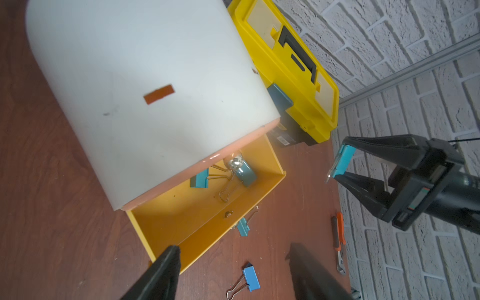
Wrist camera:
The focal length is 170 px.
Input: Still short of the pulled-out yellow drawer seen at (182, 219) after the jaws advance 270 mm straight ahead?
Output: No
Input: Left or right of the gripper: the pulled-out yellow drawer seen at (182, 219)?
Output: Left
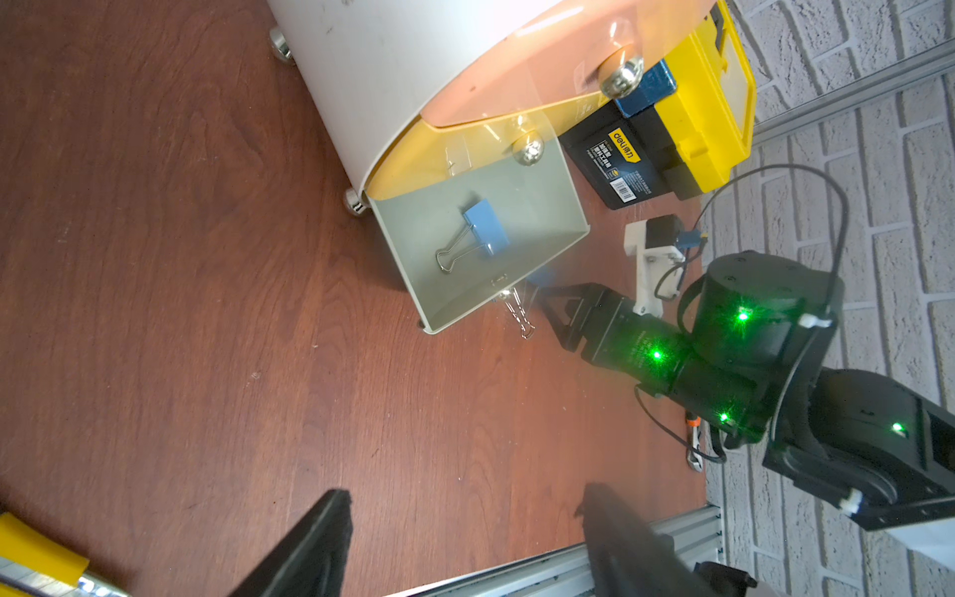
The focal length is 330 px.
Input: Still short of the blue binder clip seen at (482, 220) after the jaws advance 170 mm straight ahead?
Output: Yes
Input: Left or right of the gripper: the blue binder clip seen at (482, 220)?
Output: Right
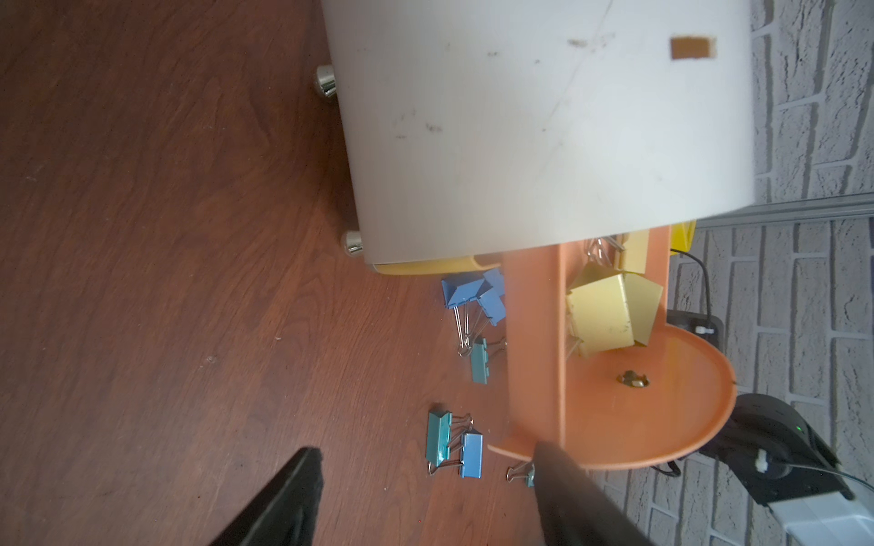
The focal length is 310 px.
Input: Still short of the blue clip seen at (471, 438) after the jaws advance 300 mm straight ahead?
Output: No
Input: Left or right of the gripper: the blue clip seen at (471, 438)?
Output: Right
